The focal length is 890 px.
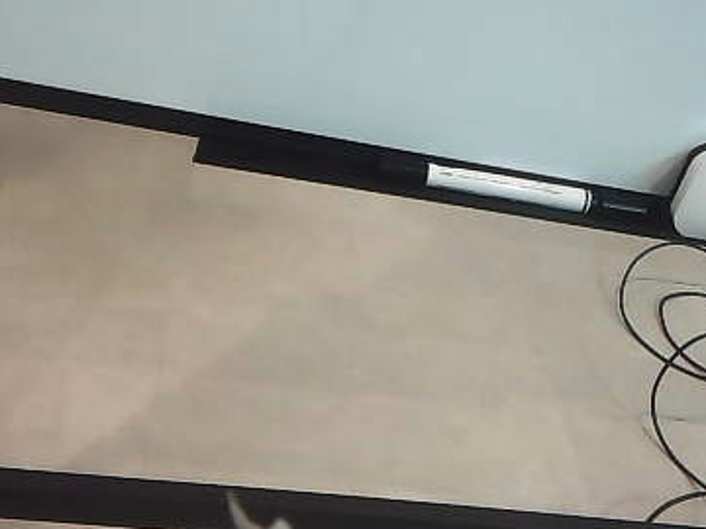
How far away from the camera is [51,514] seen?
75.1cm

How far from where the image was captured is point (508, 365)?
1.447 metres

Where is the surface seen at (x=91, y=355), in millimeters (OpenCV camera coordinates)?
(-372, 129, 1296)

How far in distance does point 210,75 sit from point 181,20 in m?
0.036

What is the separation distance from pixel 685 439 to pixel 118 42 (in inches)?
46.15

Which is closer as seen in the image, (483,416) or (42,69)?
(42,69)

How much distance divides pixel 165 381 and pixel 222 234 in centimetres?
36.3

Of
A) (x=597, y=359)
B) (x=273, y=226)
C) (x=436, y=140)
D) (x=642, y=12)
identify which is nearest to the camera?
(x=642, y=12)

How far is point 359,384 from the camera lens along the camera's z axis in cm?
134.9

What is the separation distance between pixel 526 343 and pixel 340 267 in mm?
347

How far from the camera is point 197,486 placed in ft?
2.518

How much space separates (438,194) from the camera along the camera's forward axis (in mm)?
546

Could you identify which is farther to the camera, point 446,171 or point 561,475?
point 561,475

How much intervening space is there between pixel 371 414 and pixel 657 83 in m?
0.865

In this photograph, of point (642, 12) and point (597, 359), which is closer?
point (642, 12)

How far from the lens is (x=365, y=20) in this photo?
1.620ft

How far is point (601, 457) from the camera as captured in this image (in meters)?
1.327

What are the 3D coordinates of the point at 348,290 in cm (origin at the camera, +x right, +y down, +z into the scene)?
(-0.8, 4.5, 151.4)

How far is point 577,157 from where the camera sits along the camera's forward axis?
0.552m

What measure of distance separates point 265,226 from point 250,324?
0.263 meters

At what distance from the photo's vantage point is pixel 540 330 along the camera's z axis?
1.530m

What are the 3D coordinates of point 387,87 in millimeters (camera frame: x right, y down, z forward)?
(20, -105, 520)

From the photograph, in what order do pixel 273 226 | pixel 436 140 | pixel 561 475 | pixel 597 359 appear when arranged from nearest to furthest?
pixel 436 140 → pixel 561 475 → pixel 597 359 → pixel 273 226
